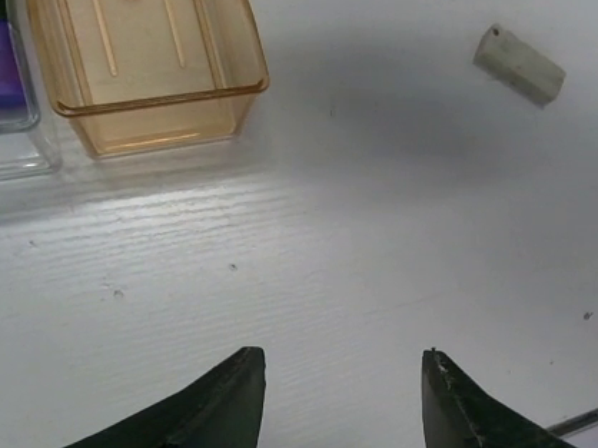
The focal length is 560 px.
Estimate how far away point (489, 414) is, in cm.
9.7
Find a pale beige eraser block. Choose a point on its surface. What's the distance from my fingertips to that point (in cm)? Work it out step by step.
Where the fingertips would meet: pixel (340, 362), depth ≈ 14.9 cm
Pale beige eraser block: pixel (504, 56), depth ≈ 32.1 cm
Forward = object depth - fingertip depth = 32.1 - 14.9 = 17.2 cm
Right of the fingertips ≈ 8.8 cm
Down from the fingertips ≈ -15.6 cm
Distance = sqrt(forward^2 + right^2 + down^2) = sqrt(17.2^2 + 8.8^2 + (-15.6)^2) = 24.8 cm
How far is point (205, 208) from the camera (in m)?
0.275
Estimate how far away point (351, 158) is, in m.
0.300
